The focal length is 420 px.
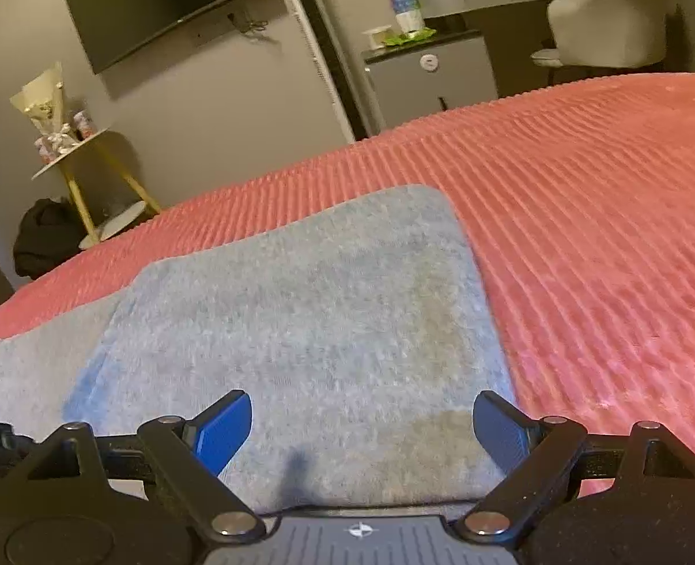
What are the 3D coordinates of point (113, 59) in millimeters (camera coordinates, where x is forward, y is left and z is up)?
(1557, 1061, 1014)

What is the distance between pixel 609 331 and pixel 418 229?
0.15 metres

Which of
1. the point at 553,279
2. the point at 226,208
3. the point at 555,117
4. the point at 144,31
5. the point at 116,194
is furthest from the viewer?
the point at 116,194

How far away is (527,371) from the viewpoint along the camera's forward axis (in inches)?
7.29

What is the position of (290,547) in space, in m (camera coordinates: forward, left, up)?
(0.052, 0.008, -0.037)

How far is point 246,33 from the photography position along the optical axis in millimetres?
1621

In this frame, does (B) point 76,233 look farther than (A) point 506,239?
Yes

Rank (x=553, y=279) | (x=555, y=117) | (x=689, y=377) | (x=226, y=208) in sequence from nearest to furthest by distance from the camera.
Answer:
1. (x=689, y=377)
2. (x=553, y=279)
3. (x=555, y=117)
4. (x=226, y=208)

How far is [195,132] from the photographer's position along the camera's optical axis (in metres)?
1.86

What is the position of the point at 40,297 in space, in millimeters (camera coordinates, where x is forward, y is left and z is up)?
(609, 530, -21)

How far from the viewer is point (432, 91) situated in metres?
1.32

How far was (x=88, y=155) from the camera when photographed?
1.84m

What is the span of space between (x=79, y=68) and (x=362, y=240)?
2.14 metres

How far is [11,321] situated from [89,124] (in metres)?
1.35

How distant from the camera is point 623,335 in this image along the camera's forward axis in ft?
0.59

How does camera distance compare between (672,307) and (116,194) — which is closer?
(672,307)

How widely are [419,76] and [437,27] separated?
0.952 feet

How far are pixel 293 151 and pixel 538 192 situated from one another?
173.7cm

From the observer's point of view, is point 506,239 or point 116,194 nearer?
point 506,239

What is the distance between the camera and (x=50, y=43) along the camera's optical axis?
1.52 metres

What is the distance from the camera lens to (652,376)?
15.8 cm

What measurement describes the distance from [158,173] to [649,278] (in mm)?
2150

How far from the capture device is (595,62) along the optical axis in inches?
41.39
